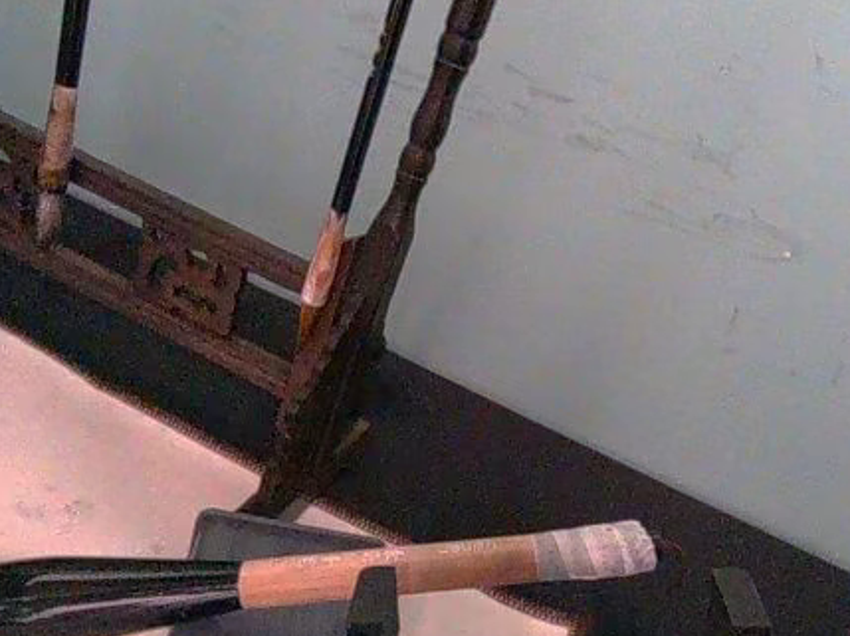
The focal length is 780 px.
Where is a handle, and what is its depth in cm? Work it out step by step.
Location: (605, 551)
Edges: (238, 588), (652, 546)
Apparent span = √((652 − 238)² + (588 − 546)²) = 416 px
Real span ≈ 11.3 cm
Distance from the camera = focal length × real span / apparent span = 780 × 11.3 / 416 = 21.2 cm
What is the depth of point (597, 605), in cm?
35.8
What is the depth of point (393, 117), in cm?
44.5
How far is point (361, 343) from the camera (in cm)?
30.2
